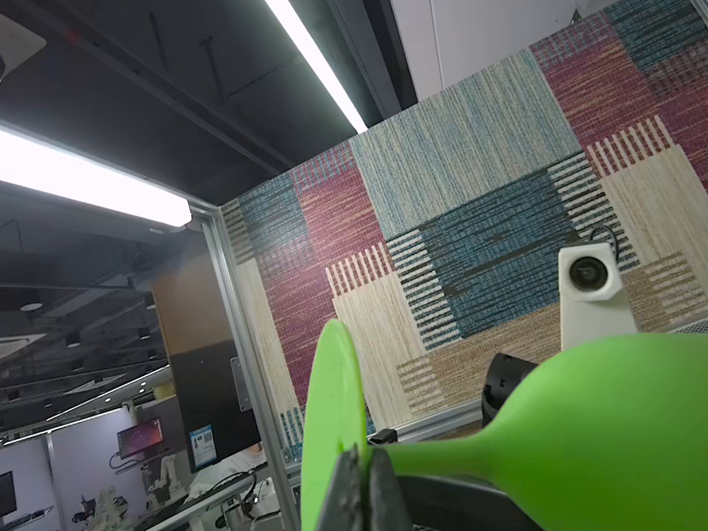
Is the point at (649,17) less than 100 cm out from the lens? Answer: Yes.
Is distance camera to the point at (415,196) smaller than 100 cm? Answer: Yes.
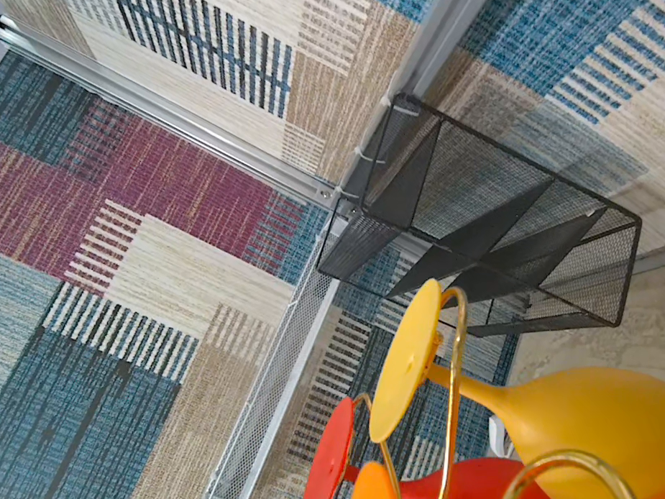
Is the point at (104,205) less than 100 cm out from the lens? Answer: Yes.
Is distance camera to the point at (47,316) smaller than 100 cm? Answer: Yes.
